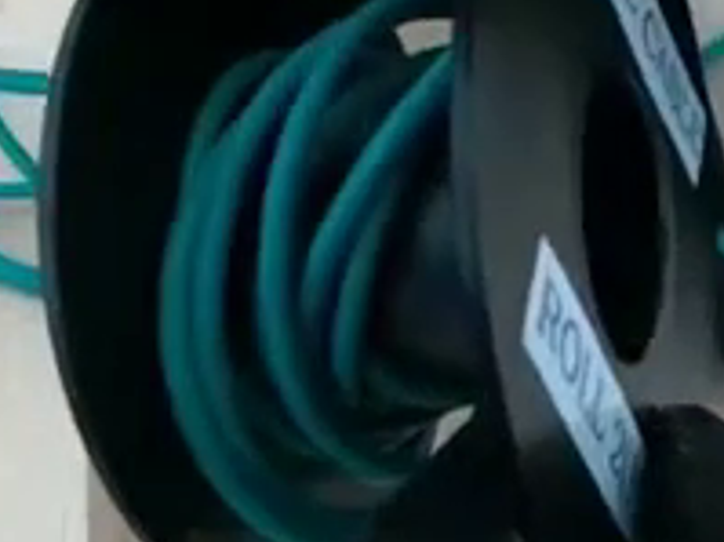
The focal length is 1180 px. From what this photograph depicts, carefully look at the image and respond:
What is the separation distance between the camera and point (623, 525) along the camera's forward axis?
3.73 inches

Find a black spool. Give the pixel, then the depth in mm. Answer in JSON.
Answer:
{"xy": [532, 183], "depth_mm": 90}

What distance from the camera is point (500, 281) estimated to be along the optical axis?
0.08 metres

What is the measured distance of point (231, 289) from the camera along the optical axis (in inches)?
4.24

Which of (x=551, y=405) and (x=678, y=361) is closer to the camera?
(x=551, y=405)

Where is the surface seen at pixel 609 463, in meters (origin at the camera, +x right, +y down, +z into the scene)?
(0.020, 0.016, 0.094)

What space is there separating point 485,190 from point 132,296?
0.04 meters

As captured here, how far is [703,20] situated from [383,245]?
0.10 m

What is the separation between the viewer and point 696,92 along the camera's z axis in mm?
129

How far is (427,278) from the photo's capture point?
10.1 centimetres

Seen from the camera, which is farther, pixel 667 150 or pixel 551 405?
pixel 667 150

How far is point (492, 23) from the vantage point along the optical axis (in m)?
0.09

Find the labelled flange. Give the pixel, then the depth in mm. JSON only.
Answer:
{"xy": [573, 438], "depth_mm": 89}

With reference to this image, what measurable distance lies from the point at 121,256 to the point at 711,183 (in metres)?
0.07

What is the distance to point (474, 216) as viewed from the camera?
0.08 m

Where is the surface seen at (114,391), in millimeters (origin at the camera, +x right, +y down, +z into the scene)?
(-22, 11, 108)

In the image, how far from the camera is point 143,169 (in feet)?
0.36
